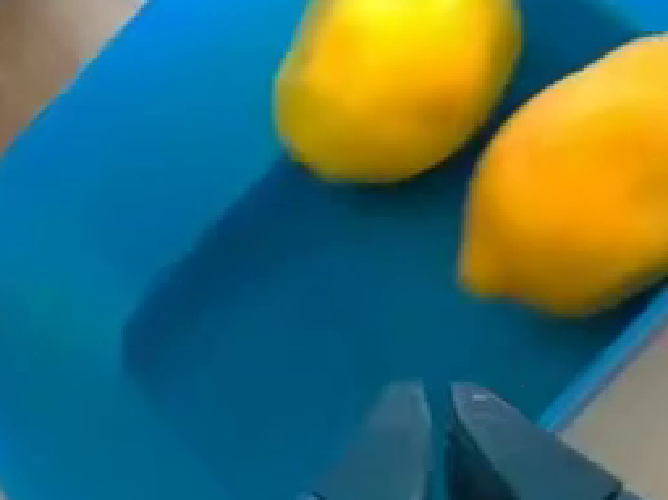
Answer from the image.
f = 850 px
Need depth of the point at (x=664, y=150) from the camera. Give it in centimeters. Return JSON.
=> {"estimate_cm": 15.6}
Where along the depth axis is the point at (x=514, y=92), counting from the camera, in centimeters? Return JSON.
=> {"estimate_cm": 21.8}
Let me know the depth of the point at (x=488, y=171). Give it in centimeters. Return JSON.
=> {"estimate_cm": 17.0}
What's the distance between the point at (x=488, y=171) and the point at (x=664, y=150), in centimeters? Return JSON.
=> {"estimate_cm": 3.3}
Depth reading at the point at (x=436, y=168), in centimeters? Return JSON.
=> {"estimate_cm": 22.3}
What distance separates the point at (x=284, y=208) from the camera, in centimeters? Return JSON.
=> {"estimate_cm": 23.6}
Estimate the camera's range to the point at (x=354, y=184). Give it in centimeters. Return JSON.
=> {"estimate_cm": 23.0}
